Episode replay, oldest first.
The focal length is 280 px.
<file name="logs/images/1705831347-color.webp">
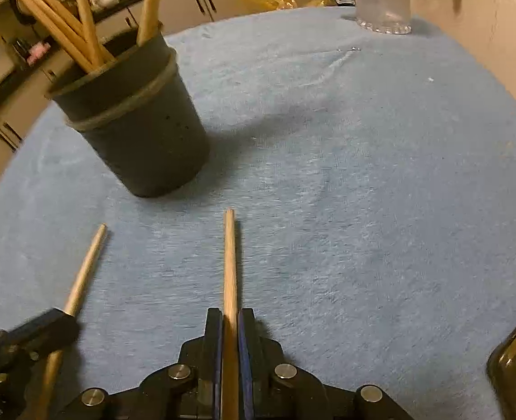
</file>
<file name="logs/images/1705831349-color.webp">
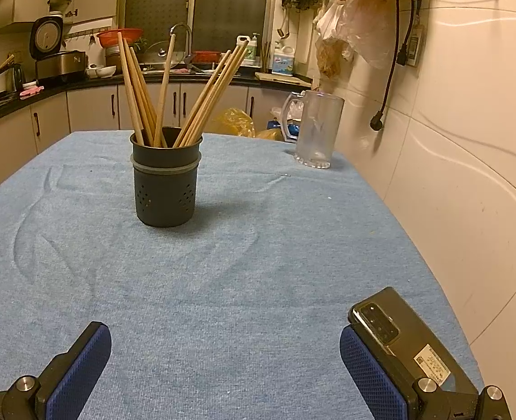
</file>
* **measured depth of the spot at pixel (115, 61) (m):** 1.483
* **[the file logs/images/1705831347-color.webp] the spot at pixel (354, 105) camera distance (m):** 0.199
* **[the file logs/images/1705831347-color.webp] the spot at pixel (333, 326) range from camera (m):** 0.115
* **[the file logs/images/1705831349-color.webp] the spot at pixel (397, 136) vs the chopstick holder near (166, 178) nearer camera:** chopstick holder near (166, 178)
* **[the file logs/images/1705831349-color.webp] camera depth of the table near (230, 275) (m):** 0.264
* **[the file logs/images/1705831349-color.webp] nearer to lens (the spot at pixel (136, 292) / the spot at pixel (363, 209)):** spot at pixel (136, 292)
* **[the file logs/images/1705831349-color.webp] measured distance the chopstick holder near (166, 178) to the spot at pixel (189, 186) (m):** 0.034
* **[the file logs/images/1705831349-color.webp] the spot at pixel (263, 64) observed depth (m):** 1.744
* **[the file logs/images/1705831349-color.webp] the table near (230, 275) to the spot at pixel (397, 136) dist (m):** 0.598
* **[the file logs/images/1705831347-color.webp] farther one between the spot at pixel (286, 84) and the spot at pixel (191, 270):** spot at pixel (286, 84)
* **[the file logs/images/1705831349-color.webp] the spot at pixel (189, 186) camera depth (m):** 0.306
